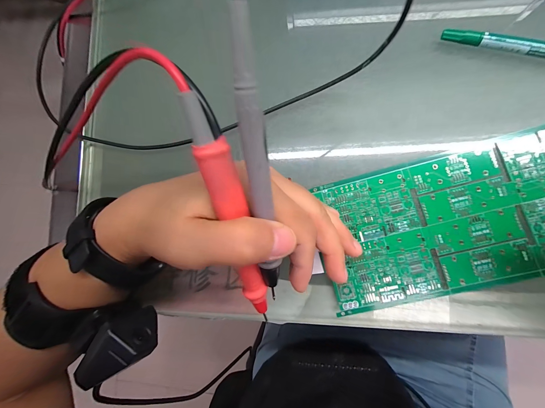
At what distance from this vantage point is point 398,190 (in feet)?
0.61

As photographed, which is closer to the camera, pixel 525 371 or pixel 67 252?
pixel 67 252

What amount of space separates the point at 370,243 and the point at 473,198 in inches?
3.17

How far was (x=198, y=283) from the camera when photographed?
0.693 feet

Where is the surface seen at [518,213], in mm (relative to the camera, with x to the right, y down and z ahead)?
(174, 7, 173)

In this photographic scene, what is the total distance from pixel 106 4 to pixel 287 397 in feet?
1.68

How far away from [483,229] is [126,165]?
333 millimetres

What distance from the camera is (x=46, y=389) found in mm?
202

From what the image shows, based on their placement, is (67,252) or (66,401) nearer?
(67,252)

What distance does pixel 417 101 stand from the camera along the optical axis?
0.19 metres

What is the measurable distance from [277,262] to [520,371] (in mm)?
1264

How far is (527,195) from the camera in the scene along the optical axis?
0.569ft

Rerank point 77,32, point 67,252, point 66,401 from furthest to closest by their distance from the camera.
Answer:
1. point 77,32
2. point 66,401
3. point 67,252

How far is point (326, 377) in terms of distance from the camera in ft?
1.09

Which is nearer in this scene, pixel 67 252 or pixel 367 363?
pixel 67 252

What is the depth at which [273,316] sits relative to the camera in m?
0.20

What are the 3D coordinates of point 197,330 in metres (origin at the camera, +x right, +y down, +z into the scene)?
(-0.308, 0.519, 1.001)

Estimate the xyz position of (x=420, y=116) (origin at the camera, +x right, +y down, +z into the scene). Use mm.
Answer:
(115, -68, 191)

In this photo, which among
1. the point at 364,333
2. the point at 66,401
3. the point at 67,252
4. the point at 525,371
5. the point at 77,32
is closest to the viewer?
the point at 67,252

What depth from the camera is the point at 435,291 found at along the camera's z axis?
0.577 feet

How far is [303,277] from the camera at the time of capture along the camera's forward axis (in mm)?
147

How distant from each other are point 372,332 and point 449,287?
0.26 m

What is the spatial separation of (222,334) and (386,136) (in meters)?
1.10
